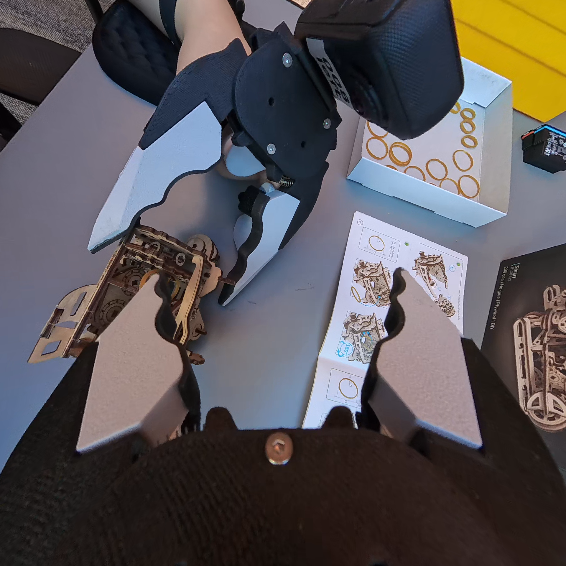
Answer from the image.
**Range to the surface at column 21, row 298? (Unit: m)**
0.179 metres

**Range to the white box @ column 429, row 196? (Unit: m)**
0.249 metres

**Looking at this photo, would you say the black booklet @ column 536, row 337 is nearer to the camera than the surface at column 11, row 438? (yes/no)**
no

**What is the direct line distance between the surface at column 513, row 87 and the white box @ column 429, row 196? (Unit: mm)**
220 millimetres

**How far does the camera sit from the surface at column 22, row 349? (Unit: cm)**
17.3 centimetres

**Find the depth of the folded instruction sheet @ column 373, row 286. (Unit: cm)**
23.5 centimetres

